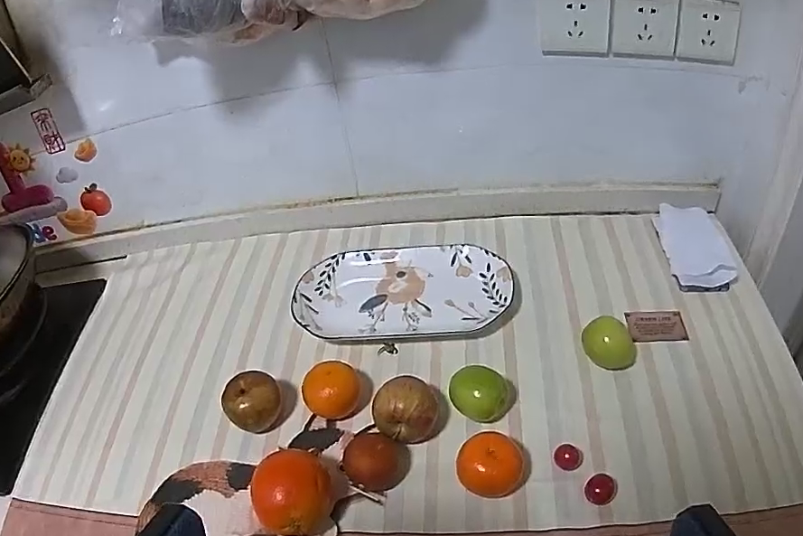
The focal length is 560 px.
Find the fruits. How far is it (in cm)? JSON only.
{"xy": [332, 389], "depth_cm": 57.0}
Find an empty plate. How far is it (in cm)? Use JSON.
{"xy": [310, 296], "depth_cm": 69.9}
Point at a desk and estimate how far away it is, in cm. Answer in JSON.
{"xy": [170, 385], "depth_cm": 64.4}
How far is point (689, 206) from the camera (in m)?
0.768
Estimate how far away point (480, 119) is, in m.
0.694
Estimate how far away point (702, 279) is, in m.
0.664
